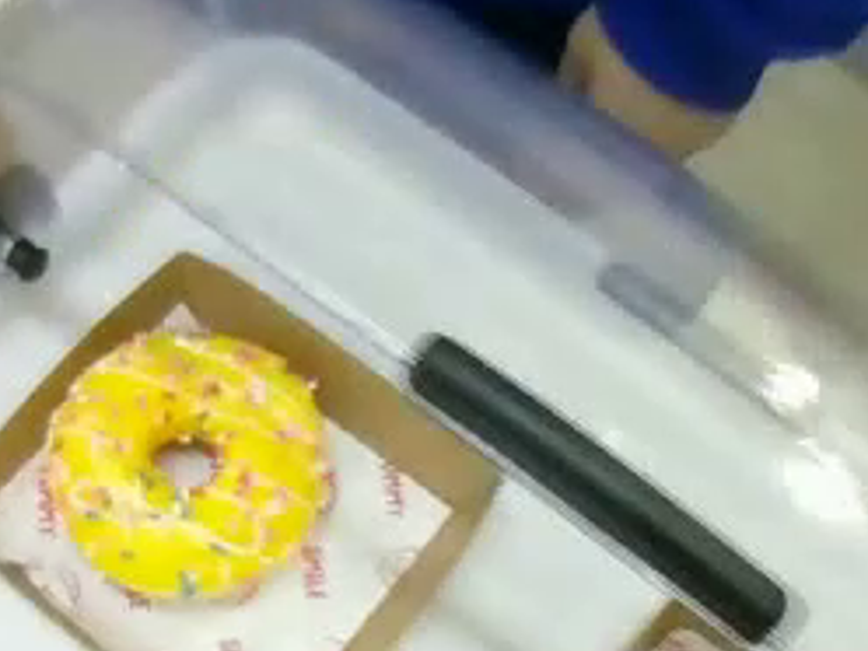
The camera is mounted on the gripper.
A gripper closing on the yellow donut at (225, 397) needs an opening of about 9.1 cm.
